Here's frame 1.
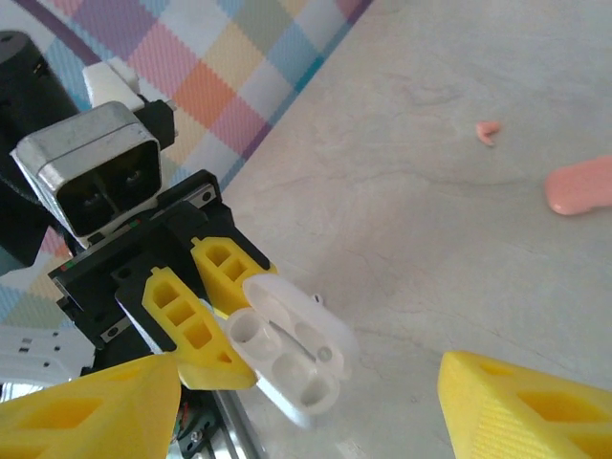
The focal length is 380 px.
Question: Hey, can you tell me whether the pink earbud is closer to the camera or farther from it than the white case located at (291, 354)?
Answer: Farther.

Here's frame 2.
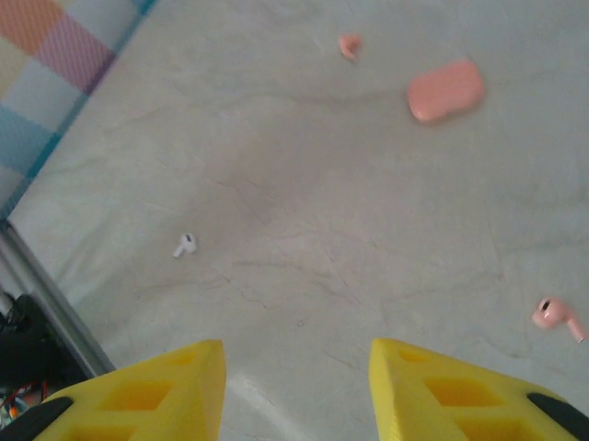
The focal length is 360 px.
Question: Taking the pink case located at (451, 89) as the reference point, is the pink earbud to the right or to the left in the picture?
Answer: Right.

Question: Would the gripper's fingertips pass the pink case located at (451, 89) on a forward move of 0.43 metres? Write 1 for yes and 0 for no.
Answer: 1

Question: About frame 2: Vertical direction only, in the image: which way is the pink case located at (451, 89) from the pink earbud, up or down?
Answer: Up.

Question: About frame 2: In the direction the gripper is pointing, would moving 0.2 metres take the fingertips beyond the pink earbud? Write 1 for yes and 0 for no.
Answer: 1

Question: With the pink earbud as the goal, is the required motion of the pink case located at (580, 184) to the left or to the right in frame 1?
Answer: Left.

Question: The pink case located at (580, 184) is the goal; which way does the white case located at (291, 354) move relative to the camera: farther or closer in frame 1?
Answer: Farther.

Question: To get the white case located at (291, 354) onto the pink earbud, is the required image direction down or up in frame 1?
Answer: Up.

